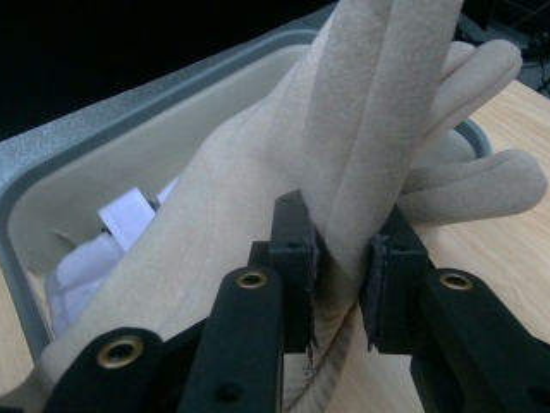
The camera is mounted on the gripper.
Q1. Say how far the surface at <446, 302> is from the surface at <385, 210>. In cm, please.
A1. The segment joining the surface at <446, 302> and the surface at <385, 210> has a length of 2.4 cm.

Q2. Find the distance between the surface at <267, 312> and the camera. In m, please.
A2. In this image, the depth of the surface at <267, 312> is roughly 0.061 m.

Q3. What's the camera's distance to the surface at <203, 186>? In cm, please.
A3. The surface at <203, 186> appears at a camera distance of 12.7 cm.

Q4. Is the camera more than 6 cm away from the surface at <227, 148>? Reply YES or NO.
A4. YES

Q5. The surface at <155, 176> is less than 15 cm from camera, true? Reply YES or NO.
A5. NO

